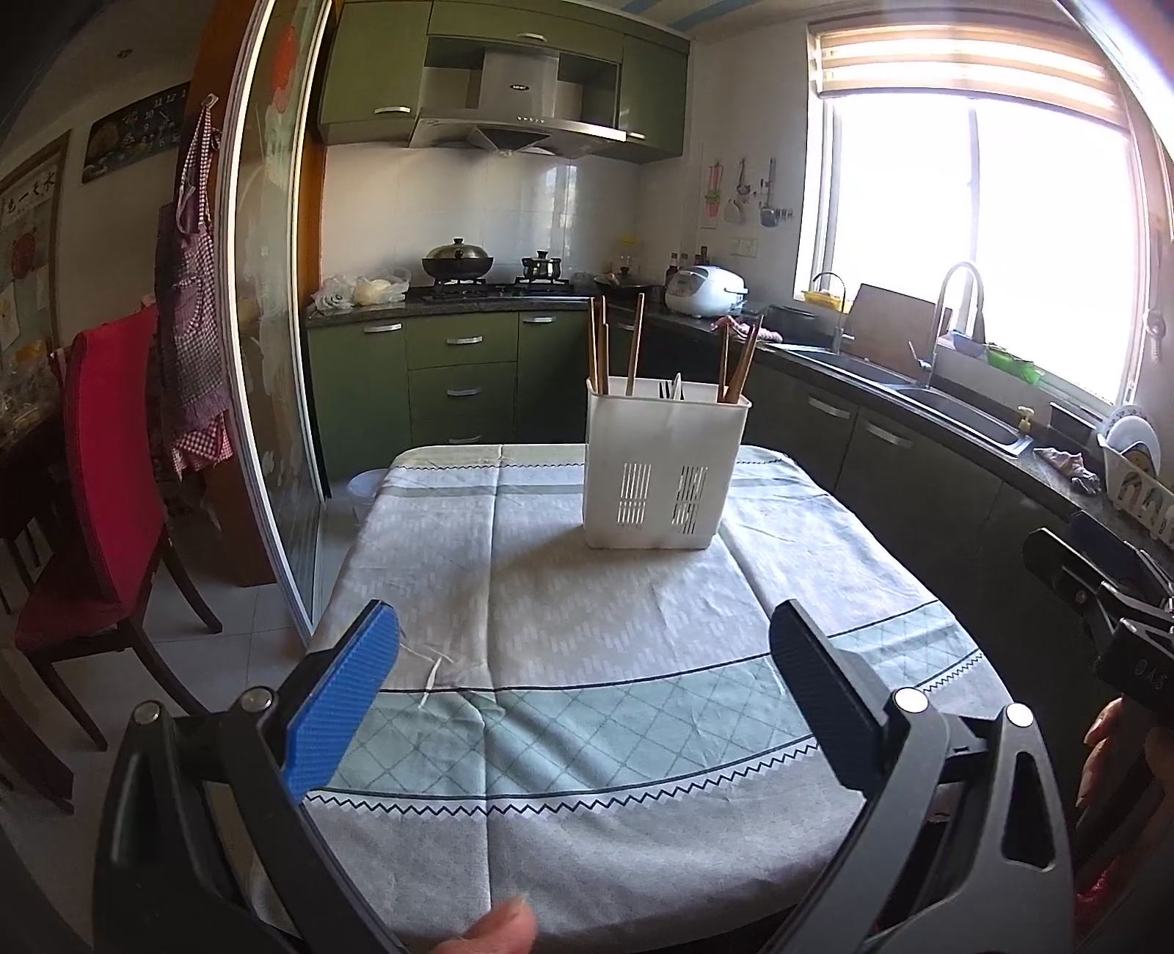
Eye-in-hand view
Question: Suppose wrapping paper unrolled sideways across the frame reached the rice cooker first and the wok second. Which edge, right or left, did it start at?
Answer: Right.

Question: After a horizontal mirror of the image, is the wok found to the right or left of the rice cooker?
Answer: Right.

